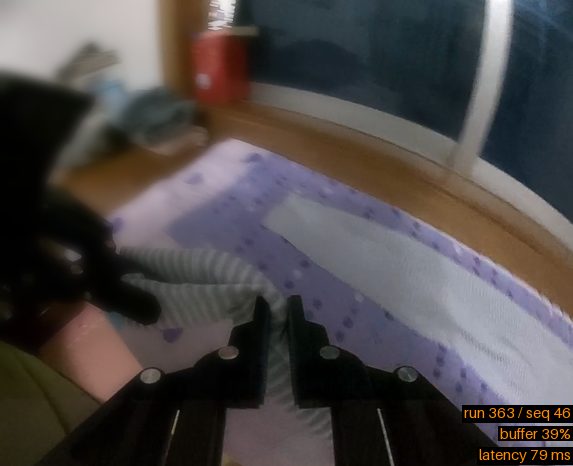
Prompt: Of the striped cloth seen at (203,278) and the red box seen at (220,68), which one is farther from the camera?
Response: red box

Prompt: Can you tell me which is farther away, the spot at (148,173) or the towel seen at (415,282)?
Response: spot at (148,173)

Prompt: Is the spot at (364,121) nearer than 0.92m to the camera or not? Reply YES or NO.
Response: YES

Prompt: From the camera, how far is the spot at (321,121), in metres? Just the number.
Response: 0.534

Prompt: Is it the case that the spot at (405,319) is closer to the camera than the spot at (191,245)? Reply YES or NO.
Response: YES

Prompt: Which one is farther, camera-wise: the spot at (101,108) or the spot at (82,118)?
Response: spot at (101,108)

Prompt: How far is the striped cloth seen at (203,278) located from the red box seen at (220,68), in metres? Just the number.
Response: 0.623

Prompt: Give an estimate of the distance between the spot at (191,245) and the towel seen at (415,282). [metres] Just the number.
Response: 0.326

